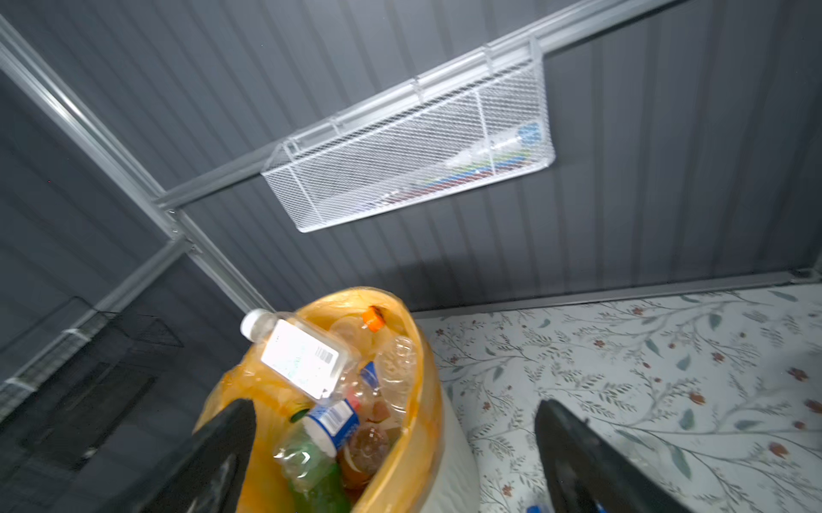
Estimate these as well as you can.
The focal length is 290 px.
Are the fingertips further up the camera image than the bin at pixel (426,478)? Yes
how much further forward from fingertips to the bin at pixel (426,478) Roughly 76 millimeters
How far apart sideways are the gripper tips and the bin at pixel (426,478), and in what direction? Right: 28 millimeters
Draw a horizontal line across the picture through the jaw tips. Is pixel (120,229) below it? No
